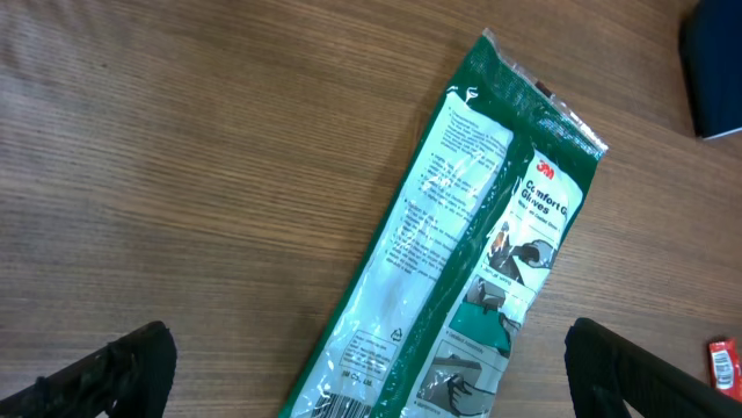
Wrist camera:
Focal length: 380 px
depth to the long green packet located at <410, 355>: 0.227 metres
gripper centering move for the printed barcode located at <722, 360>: right: 0.318 metres; down: 0.199 metres
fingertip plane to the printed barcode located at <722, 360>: 0.174 metres
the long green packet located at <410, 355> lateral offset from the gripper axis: right: 0.024 metres
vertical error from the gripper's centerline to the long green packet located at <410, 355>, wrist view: down: 0.107 metres
